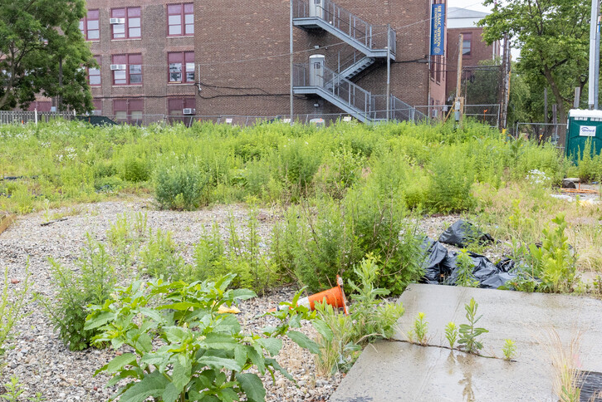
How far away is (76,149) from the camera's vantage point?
15.8 meters

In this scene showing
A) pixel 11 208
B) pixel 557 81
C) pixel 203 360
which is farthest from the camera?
pixel 557 81

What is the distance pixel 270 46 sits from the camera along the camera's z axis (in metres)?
39.5

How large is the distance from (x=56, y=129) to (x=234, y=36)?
62.3ft

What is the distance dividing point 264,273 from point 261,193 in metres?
5.01

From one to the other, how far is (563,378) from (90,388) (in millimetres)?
2703

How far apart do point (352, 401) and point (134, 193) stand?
9.71 m

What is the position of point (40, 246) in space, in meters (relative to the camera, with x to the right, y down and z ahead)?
(-3.22, 0.56, 7.53)

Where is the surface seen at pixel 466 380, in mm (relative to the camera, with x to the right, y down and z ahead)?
(943, 1028, 3559)

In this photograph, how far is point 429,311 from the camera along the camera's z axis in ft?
15.7

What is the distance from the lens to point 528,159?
42.2 ft

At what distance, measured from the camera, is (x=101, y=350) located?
14.1 feet

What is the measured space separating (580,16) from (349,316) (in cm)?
3833

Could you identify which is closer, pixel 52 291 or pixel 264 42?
pixel 52 291

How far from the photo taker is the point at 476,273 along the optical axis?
604cm

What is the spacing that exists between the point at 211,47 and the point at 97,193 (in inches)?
1218

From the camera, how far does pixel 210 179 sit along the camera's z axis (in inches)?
447

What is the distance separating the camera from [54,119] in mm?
33583

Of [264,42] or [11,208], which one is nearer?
[11,208]

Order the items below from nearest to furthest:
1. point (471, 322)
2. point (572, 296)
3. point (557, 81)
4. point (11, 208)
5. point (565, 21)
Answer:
point (471, 322) → point (572, 296) → point (11, 208) → point (565, 21) → point (557, 81)

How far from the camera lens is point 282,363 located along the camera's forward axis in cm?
406

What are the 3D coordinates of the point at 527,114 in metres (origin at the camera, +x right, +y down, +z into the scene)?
(21.73, -8.31, 60.45)

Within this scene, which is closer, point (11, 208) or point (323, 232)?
point (323, 232)
